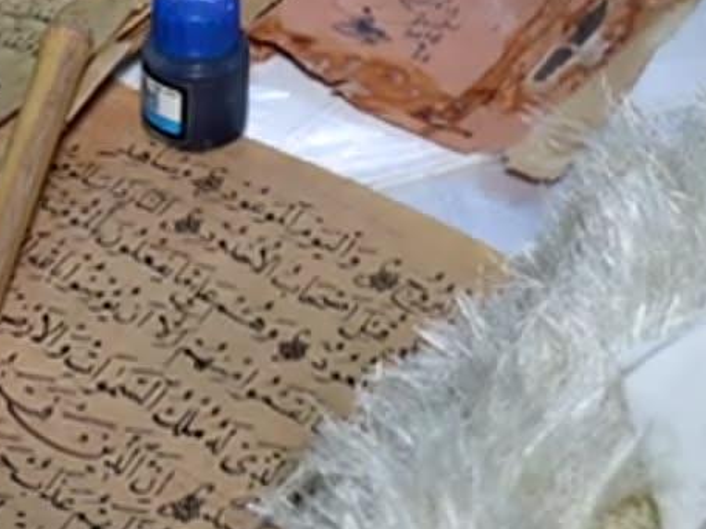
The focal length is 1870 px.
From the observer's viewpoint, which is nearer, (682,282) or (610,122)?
(682,282)

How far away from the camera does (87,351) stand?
0.51 metres

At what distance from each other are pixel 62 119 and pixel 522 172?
0.48 feet

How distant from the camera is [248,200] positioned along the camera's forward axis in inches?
22.6

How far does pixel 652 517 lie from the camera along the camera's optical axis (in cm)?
38

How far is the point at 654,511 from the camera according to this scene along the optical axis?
380 millimetres

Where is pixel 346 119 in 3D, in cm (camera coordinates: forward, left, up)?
(63, 0, 5)

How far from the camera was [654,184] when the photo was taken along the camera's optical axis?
46cm

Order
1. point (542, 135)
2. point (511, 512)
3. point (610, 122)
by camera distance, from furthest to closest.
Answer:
point (542, 135) → point (610, 122) → point (511, 512)

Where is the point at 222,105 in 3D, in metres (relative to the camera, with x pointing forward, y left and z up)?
(0.58, 0.04, 0.05)

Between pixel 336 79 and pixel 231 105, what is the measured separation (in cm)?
6

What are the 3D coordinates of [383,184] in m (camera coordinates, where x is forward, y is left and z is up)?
(0.60, -0.01, 0.03)

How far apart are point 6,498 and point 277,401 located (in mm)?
78

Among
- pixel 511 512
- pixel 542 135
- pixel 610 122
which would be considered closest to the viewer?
pixel 511 512

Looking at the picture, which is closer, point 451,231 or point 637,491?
point 637,491

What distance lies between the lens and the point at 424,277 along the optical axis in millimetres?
546

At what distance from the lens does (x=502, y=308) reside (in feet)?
1.50

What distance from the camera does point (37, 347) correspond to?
1.67 feet

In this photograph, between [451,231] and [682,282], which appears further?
[451,231]

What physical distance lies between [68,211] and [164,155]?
43 millimetres

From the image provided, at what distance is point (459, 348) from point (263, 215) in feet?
0.44

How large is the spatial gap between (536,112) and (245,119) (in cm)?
10

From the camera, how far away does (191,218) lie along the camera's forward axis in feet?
1.85
